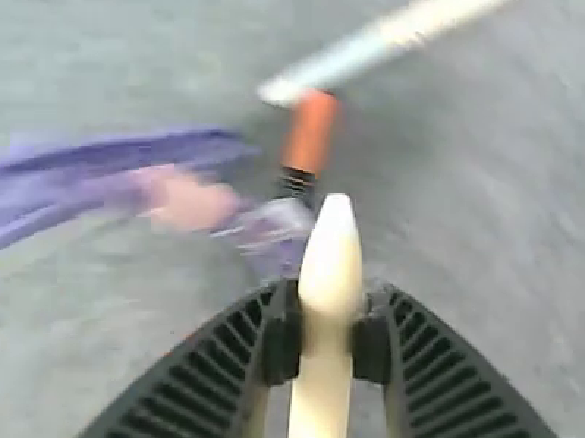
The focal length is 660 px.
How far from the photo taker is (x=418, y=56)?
0.31m

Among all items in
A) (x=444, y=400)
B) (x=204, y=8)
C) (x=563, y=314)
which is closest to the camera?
(x=444, y=400)

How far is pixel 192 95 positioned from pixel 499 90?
0.15 m

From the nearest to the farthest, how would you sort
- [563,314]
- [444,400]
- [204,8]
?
[444,400]
[563,314]
[204,8]

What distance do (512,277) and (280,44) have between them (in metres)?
0.16

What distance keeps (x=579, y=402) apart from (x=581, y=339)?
27 mm

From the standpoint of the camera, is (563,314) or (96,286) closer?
(563,314)

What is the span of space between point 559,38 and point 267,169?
0.15m

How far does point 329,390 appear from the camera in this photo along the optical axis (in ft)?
0.46

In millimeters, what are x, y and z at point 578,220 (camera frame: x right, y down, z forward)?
(126, 1, 281)

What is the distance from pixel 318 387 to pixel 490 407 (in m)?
0.05

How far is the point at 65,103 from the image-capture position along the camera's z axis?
356mm

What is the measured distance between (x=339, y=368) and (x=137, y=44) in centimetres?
25.6

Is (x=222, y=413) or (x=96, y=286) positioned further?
(x=96, y=286)

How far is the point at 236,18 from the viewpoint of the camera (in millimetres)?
333

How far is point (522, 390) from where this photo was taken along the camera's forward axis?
0.28m

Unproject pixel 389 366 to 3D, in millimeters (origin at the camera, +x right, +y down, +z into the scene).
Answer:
(17, 26, 117)

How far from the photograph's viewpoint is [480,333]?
0.949 feet

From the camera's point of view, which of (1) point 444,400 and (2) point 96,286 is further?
(2) point 96,286

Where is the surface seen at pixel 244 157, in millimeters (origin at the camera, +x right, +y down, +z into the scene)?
(-23, -30, 327)

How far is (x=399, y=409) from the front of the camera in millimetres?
100

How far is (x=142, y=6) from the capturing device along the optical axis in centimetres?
34.7

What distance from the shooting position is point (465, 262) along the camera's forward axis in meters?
0.29
